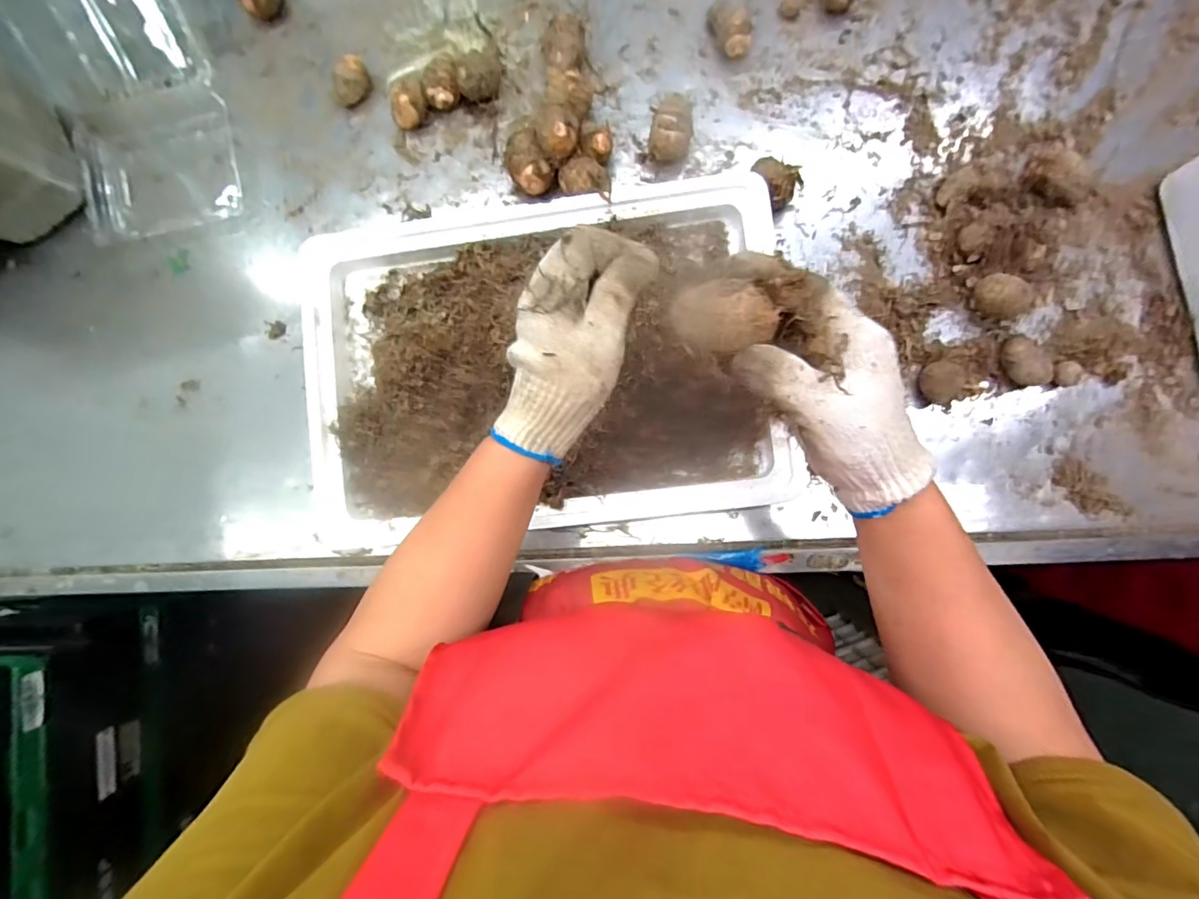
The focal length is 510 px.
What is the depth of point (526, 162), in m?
0.483
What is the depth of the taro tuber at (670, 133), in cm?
49.1
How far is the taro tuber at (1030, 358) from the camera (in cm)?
45.6
